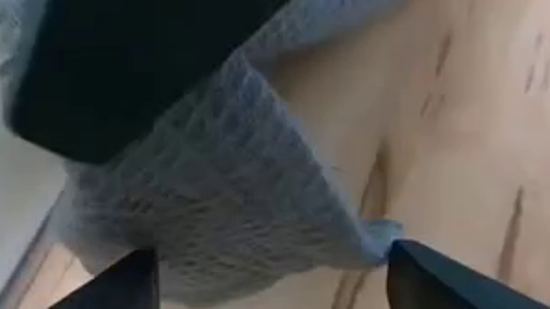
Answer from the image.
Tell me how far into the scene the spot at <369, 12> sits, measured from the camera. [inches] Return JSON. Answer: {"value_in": 10.1}
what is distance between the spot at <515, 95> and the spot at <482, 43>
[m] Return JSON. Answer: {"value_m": 0.030}
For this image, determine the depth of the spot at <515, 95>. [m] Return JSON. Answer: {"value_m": 0.211}
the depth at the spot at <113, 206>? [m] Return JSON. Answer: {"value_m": 0.098}
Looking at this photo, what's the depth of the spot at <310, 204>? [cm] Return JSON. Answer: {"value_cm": 11.1}
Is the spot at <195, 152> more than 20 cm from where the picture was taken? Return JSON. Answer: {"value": false}
